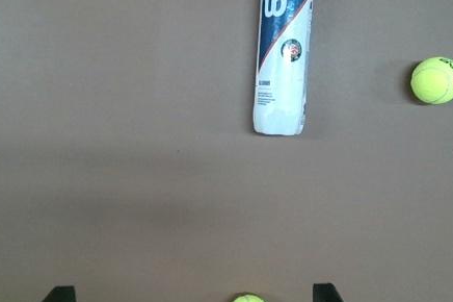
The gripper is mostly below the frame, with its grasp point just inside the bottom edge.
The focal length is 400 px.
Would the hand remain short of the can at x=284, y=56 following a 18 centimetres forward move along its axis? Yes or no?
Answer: yes
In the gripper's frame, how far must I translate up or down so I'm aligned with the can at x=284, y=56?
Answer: up by 13.1 centimetres
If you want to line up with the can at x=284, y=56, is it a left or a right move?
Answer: right
